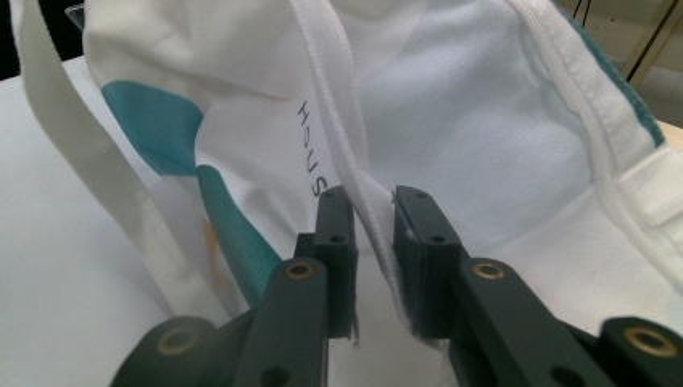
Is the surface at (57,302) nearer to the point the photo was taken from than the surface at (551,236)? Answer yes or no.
no
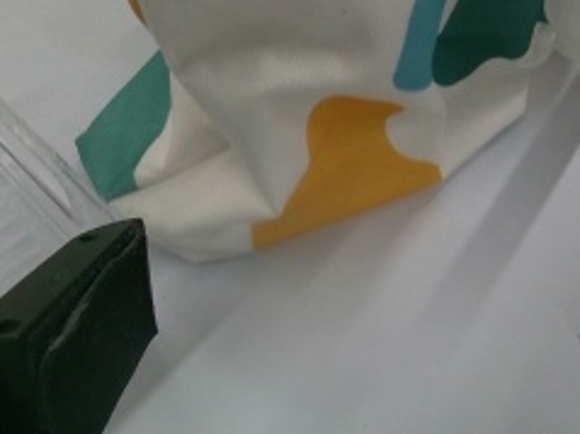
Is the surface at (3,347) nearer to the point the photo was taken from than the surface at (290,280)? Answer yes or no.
yes
